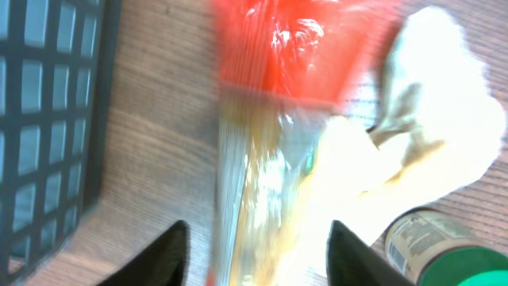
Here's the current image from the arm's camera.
1. Should a rope on the jar located at (436, 246) be pulled rightwards to centre it in the frame?
(A) no
(B) yes
A
2. In normalised coordinates running from -1 at the right edge to +1 at the left edge, is the jar located at (436, 246)'s horizontal coordinate positive or negative?
(A) positive
(B) negative
B
